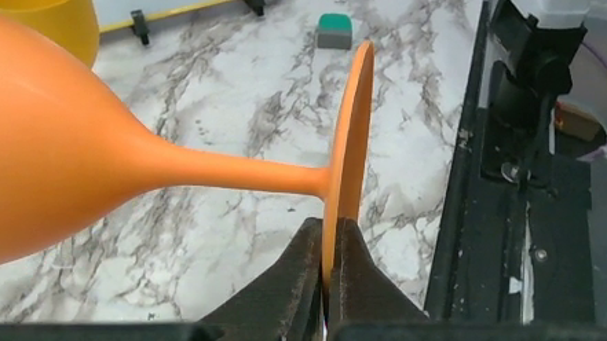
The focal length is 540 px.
<question>Would a person carrying the green-and-grey block @ column 335, row 26 over to the yellow bowl @ column 54, row 8 have to move it toward the right or the left side of the photo?</question>
<answer>left</answer>
<question>Does sliding the green-and-grey block @ column 335, row 26 across to the yellow bowl @ column 54, row 8 bring it closer to the camera or take it farther from the camera?</question>
<answer>closer</answer>
<question>Is the green-and-grey block @ column 335, row 26 narrower than a width of 3 cm? Write 1 for yes and 0 for no.</question>
<answer>0</answer>
